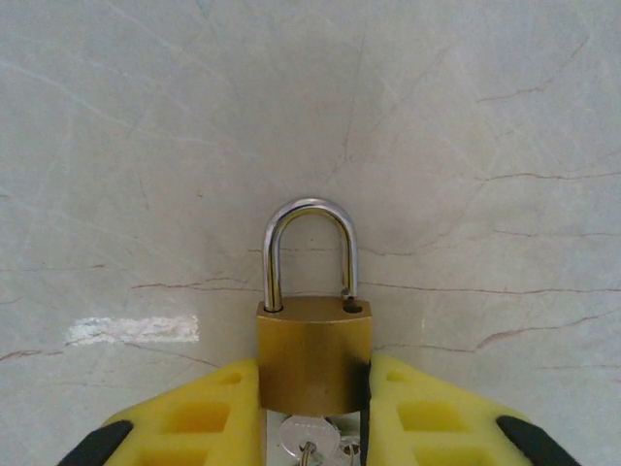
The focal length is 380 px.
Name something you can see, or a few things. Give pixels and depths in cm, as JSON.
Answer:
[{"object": "steel shackle", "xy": [310, 239], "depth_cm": 8.3}, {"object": "brass padlock", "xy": [313, 354], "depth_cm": 7.9}, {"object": "key", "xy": [310, 438], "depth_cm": 9.1}]

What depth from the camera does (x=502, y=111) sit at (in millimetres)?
75

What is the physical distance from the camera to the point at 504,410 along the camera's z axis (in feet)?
0.214

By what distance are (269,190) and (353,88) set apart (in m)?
0.026

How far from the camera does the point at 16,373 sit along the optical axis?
9.4 cm

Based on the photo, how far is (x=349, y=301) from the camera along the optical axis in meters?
0.085

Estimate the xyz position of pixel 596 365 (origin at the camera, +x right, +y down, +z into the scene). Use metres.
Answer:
(0.072, 0.033, 0.094)

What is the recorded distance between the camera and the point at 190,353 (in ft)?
0.303

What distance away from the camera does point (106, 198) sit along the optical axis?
0.080 m

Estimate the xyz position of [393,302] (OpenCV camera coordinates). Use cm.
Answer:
(2.0, 1.6, 8.8)

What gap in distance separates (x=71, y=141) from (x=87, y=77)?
0.043 ft

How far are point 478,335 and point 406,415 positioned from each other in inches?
1.27

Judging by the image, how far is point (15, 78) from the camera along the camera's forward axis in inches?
2.87

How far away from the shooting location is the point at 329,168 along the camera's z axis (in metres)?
0.079

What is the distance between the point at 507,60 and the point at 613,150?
0.098 feet
